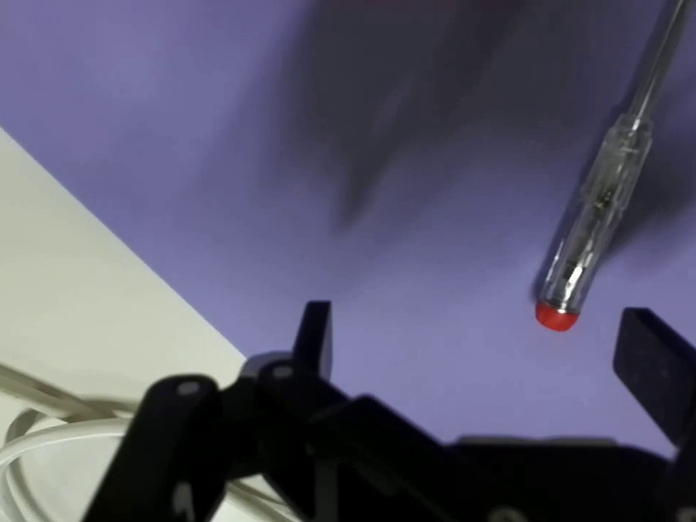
Q1. Guess how far the pen @ 596,214 is from the lens. Answer in m. Number only.
A1. 0.179

Q2. Estimate the extra distance from the camera to the spot at pixel 553,69 compared with the spot at pixel 359,401. Answer in m. Number only.
A2. 0.072

Q3. Which is closest to the camera between the spot at pixel 461,312 and the spot at pixel 661,167?
A3. spot at pixel 661,167

